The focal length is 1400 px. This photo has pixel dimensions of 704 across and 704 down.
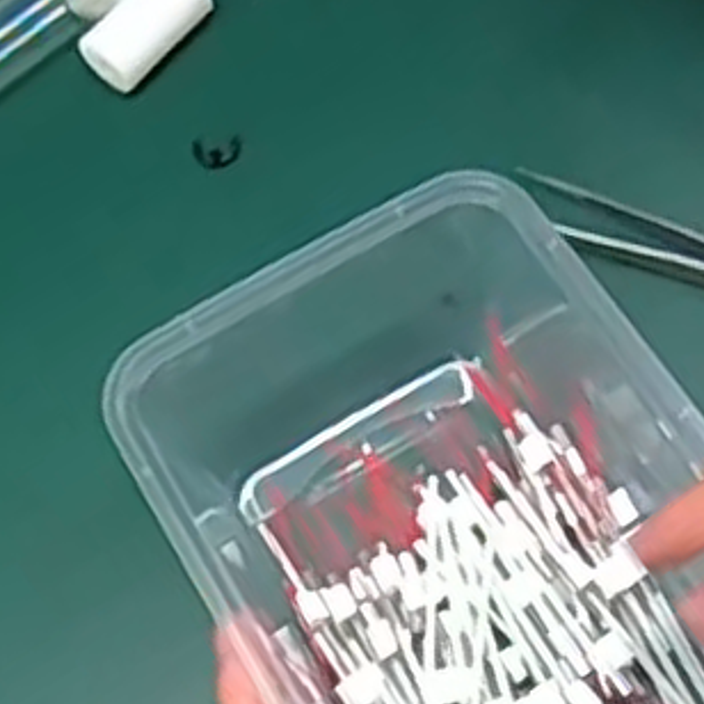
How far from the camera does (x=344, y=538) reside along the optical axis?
368 mm

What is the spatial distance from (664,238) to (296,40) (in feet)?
0.452

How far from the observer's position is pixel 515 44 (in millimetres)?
447

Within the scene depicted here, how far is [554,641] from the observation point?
13.64 inches

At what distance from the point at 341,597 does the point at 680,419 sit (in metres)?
0.099

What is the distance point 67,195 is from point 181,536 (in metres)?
0.159

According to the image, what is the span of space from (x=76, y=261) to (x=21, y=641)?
116 mm

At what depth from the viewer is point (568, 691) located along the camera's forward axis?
1.108 ft

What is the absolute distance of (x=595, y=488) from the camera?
361 millimetres

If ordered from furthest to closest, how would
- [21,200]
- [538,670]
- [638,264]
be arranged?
[21,200], [638,264], [538,670]

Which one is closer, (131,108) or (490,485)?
(490,485)

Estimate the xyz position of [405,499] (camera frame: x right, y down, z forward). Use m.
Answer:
(0.014, 0.039, 0.370)

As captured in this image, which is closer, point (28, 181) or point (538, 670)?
point (538, 670)

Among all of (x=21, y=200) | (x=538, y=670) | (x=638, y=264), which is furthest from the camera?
(x=21, y=200)

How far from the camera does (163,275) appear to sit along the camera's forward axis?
427 mm

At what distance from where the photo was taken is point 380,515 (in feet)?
1.212

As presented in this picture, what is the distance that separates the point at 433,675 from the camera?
0.347 metres

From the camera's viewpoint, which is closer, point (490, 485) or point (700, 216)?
point (490, 485)

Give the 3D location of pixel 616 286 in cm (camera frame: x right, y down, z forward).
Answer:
(7.6, -1.9, 39.9)

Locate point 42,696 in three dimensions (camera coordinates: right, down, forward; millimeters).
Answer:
(-82, 92, 374)

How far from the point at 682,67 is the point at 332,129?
11.3 cm

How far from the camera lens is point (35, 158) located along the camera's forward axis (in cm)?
44.4

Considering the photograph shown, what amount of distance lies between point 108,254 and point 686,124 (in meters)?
0.185
